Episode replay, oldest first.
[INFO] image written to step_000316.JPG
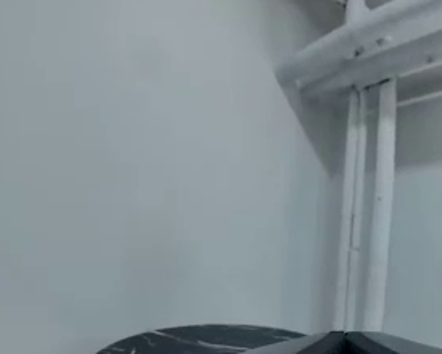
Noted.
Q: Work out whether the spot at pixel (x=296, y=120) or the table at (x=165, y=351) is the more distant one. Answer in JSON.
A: {"value": "spot at pixel (x=296, y=120)"}
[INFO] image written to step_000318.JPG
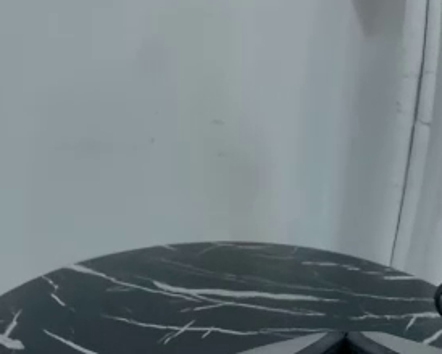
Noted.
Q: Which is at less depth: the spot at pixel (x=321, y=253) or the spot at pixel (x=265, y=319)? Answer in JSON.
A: {"value": "spot at pixel (x=265, y=319)"}
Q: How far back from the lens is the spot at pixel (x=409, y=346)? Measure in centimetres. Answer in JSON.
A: {"value_cm": 6.1}
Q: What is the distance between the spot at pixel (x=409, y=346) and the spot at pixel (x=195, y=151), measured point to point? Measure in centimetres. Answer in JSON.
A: {"value_cm": 55.8}
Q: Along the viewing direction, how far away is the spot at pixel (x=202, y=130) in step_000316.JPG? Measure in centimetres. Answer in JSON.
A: {"value_cm": 108.0}
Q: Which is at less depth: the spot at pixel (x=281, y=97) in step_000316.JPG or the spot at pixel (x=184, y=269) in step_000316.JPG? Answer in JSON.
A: {"value": "spot at pixel (x=184, y=269) in step_000316.JPG"}
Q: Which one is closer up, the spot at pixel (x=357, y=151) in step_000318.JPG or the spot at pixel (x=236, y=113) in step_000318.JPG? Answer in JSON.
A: {"value": "spot at pixel (x=236, y=113) in step_000318.JPG"}
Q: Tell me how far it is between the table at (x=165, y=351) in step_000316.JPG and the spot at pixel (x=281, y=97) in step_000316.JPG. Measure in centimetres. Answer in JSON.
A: {"value_cm": 121.6}
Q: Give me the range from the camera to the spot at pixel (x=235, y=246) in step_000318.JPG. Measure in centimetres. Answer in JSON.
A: {"value_cm": 54.9}
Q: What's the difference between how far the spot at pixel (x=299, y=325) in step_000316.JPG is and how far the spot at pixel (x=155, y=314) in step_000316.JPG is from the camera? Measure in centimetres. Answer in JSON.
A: {"value_cm": 23.9}
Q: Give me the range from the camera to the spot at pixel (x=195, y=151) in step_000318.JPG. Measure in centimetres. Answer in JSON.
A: {"value_cm": 59.1}
